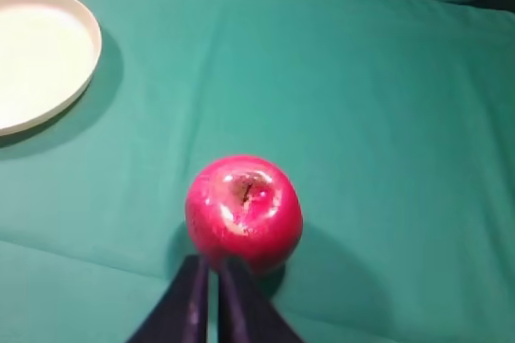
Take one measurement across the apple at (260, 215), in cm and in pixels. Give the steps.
True span ≈ 7.4 cm
Opposite edges: (186, 198), (302, 225)
Apparent span = √((302 − 186)² + (225 − 198)²) = 119 px
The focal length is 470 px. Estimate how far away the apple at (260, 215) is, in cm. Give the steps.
Depth = focal length × true span / apparent span = 470 × 7.4 / 119 = 29.2 cm
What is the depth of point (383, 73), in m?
0.434
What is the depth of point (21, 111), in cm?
41.0
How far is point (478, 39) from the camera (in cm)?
45.7
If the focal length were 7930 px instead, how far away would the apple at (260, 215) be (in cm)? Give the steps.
Depth = focal length × true span / apparent span = 7930 × 7.4 / 119 = 493.1 cm
